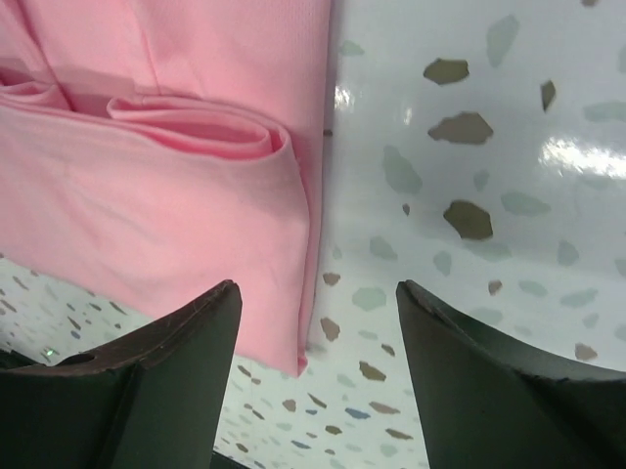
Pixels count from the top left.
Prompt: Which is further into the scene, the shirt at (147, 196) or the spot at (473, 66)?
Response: the shirt at (147, 196)

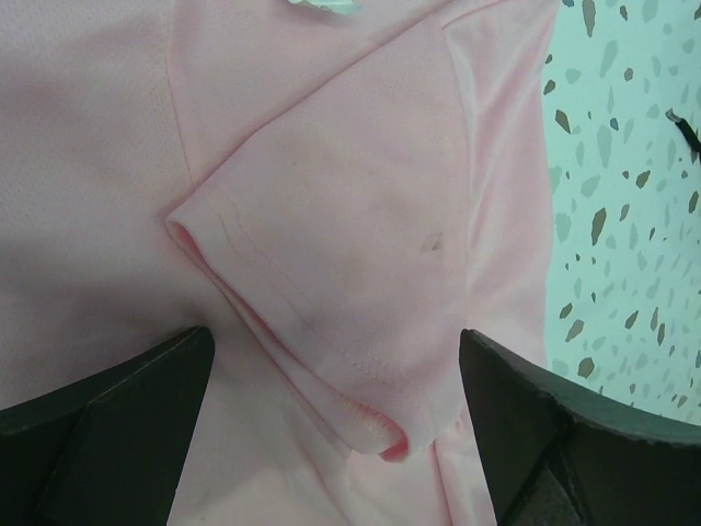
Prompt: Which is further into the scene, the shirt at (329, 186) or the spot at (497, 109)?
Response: the spot at (497, 109)

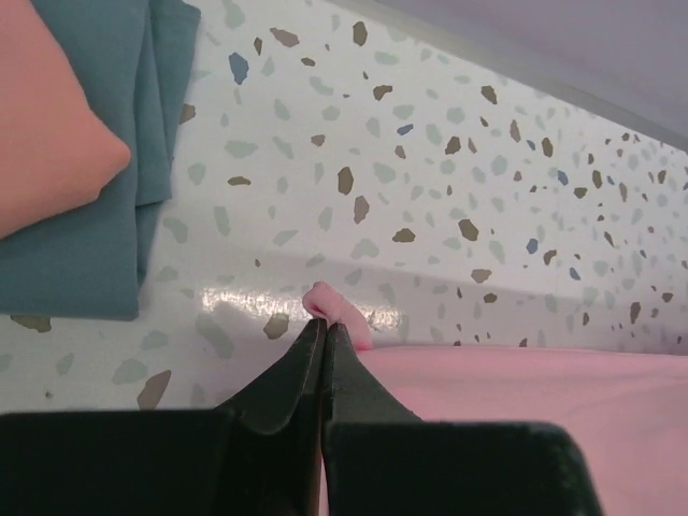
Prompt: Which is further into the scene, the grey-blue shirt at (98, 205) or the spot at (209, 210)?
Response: the spot at (209, 210)

